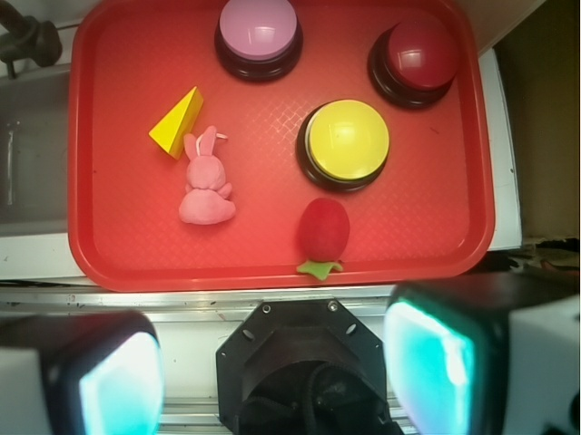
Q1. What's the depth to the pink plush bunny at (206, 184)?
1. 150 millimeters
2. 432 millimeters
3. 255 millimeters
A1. 3.

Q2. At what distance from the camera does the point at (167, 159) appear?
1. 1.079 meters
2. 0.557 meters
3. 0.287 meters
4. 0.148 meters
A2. 3.

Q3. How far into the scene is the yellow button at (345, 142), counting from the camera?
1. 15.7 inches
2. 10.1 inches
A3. 2.

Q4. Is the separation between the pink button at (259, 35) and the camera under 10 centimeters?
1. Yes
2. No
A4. 2.

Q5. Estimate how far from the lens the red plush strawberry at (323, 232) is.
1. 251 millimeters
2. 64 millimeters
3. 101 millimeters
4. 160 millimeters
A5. 1.

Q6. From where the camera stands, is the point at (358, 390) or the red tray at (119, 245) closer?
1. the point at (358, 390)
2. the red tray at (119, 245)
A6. 1.

